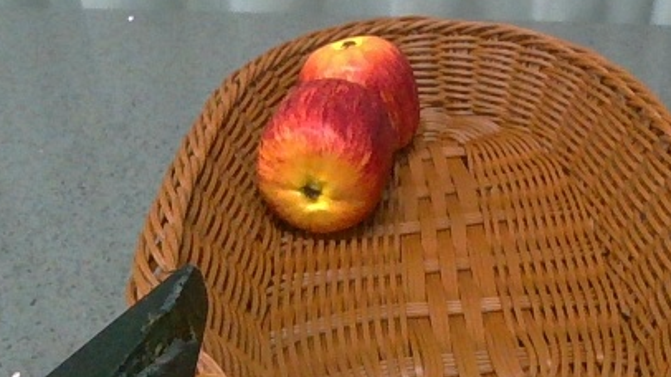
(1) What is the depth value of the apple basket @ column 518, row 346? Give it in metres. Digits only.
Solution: 0.27
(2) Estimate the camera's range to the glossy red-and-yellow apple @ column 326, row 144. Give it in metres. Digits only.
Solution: 0.30
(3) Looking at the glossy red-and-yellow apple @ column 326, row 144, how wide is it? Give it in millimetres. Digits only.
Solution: 63
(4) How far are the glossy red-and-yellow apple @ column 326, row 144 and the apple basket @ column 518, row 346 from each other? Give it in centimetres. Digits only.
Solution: 12
